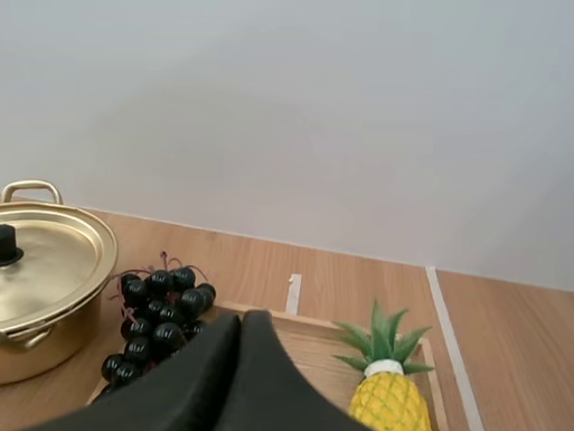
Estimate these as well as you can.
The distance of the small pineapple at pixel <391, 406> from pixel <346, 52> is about 32.2 centimeters.
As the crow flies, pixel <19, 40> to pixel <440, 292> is 54.3 centimeters.
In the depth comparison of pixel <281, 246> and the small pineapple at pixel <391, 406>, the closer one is the small pineapple at pixel <391, 406>.
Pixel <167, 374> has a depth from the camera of 7.6 centimeters.
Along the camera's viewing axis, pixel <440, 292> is 50.5 centimeters out.
